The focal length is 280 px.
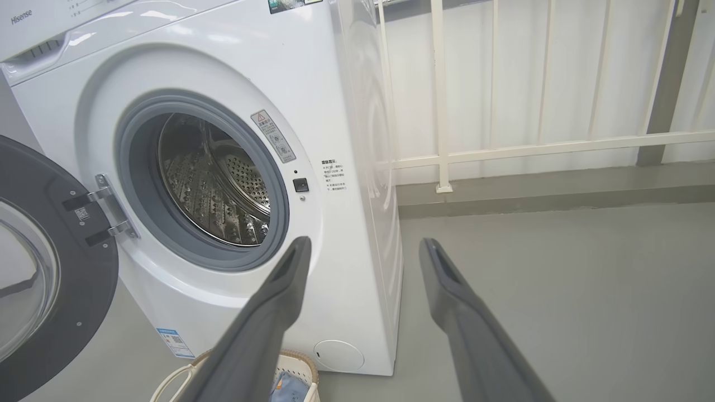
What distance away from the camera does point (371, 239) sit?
44.7 centimetres

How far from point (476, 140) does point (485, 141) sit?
0.121 ft

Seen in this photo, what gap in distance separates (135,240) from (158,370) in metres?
0.406

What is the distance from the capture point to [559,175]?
1.255 metres

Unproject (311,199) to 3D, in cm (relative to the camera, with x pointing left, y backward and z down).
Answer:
(7.2, -44.2, -3.7)

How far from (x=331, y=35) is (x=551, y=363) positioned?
2.376ft

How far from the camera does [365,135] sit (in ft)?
1.406

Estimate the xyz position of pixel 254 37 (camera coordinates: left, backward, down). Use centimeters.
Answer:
(12.5, -33.4, -22.8)

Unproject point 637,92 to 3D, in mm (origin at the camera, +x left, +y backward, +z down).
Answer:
(-1105, -1019, -510)

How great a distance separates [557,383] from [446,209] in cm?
79.6

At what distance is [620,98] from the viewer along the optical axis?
3.413ft

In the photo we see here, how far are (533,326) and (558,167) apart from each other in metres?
0.981

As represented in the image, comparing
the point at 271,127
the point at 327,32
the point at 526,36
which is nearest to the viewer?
the point at 327,32

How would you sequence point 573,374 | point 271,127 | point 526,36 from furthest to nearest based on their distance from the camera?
point 526,36 > point 573,374 > point 271,127

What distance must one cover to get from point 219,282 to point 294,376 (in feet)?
0.820

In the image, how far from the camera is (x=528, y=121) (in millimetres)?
1159

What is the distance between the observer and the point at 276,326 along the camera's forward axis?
0.075 metres

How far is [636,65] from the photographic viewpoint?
0.980 m

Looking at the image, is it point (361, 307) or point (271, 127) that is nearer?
point (271, 127)

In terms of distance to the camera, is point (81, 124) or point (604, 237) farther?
point (604, 237)

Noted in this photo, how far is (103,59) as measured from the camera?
390 mm

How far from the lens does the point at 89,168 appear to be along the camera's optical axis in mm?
504
